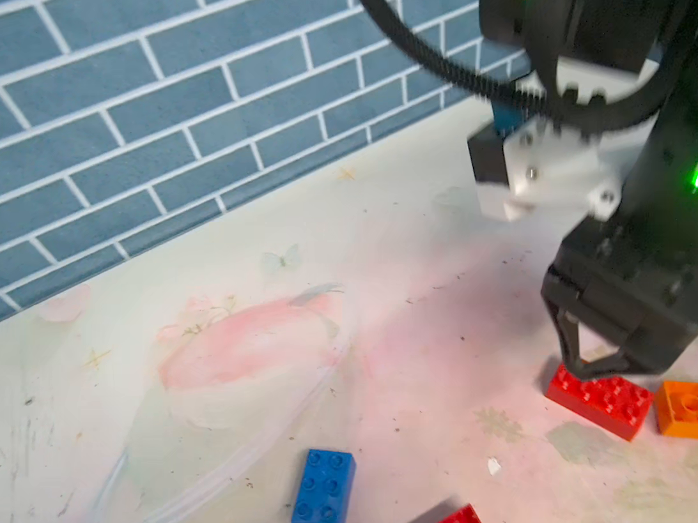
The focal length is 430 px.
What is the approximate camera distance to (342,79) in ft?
1.79

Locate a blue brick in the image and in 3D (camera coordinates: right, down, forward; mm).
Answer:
[325, 490], at (-15, 141, 269)

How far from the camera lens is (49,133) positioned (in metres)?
0.45

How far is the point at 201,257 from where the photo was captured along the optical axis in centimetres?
48.4

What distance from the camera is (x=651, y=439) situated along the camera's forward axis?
266mm

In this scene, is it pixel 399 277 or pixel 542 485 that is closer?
pixel 542 485

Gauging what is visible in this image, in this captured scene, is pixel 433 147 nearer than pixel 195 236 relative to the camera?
No

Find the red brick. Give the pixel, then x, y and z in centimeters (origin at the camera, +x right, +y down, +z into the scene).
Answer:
(598, 398), at (17.4, 8.9, 27.3)

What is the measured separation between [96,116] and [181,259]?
0.14 metres

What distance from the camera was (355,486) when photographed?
28.7 centimetres

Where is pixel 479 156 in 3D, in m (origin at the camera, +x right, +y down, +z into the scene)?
(0.073, -0.053, 0.241)

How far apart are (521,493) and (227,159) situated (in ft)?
1.47

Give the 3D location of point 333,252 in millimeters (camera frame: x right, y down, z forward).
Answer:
(-14, -5, 451)

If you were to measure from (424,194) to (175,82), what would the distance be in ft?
0.88

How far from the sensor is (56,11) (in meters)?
0.41

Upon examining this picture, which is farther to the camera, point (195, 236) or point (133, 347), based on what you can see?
point (195, 236)

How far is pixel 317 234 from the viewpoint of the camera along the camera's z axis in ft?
1.55

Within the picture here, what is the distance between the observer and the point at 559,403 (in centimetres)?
29.3

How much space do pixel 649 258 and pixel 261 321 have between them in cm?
31.9
